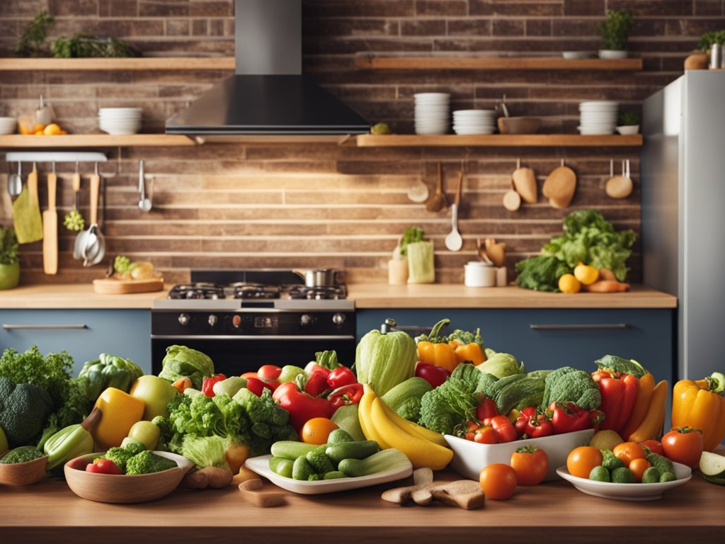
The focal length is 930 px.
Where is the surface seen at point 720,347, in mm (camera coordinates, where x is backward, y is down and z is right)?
(-4429, 352, 1671)

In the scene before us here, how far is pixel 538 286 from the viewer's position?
188 inches

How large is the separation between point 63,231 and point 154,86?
3.13ft

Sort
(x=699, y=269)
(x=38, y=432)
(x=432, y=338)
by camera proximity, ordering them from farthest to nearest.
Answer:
(x=699, y=269)
(x=432, y=338)
(x=38, y=432)

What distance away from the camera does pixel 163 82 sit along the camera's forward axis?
5.10 metres

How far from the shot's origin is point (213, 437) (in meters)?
1.84

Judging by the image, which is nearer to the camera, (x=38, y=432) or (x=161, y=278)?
(x=38, y=432)

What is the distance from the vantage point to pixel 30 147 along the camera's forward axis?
508 cm

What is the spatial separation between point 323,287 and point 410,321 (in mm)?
507

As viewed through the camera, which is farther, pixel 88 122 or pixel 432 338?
pixel 88 122

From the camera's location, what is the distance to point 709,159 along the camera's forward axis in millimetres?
4391

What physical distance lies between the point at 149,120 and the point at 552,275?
7.64 ft

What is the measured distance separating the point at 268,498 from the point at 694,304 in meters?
3.27

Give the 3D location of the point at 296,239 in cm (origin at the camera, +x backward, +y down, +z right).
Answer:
(-520, -18, -37)

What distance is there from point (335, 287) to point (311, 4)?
1.58 m

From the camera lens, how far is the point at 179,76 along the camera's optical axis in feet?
16.7

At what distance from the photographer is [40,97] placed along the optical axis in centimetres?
507

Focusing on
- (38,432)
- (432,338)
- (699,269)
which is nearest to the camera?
(38,432)

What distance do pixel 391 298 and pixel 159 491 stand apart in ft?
9.22

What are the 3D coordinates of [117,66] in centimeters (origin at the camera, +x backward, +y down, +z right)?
(-488, -108, -129)

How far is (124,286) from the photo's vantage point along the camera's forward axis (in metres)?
4.63

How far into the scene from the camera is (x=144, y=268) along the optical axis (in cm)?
484

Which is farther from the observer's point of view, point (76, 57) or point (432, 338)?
point (76, 57)
